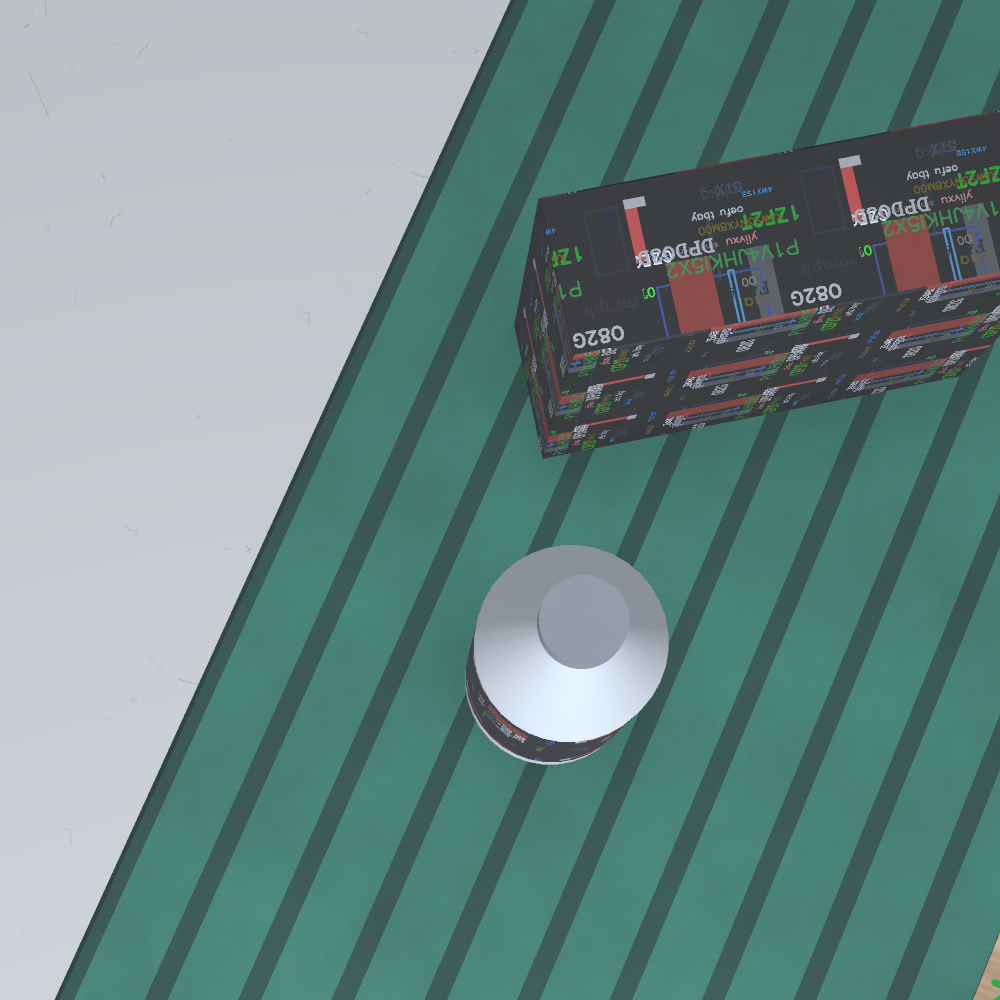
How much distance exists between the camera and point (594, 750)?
1059 millimetres

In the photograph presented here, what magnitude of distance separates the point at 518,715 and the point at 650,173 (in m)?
0.286

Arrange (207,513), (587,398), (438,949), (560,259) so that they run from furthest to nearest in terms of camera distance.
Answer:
1. (207,513)
2. (438,949)
3. (587,398)
4. (560,259)

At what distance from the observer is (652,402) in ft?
3.356

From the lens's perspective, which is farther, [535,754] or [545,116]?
[545,116]

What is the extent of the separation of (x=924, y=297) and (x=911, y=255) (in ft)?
0.064

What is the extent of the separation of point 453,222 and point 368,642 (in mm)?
179

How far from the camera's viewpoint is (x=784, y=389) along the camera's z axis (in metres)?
1.054

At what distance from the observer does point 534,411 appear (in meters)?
1.091

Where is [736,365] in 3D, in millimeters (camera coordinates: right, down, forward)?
(87, -49, 984)

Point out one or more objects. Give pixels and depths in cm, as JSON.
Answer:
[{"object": "box", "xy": [761, 284], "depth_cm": 91.5}]

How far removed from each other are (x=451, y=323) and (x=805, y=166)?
0.226 metres

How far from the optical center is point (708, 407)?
3.475 feet

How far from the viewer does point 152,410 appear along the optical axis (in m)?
1.723

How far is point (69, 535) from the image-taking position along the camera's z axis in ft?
5.602

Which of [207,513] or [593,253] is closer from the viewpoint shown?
[593,253]

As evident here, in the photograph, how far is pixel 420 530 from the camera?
109.1cm

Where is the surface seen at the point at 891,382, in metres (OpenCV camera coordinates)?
(0.160, -0.048, 1.090)
